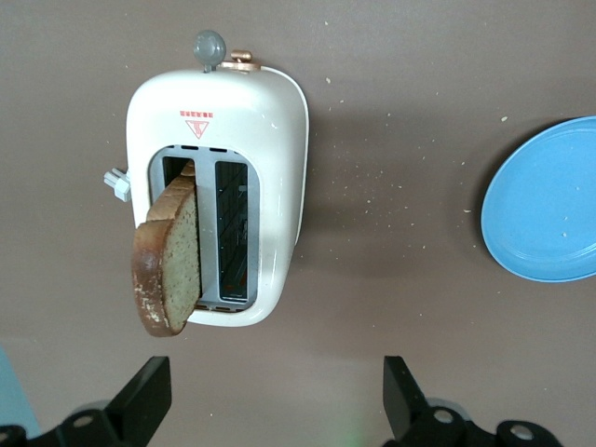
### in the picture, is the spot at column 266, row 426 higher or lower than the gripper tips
Lower

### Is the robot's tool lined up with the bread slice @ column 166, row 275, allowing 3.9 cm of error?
No

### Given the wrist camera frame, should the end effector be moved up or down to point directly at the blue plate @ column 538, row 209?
Up

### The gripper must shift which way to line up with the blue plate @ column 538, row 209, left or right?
Right

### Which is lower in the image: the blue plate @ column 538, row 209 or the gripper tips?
The gripper tips

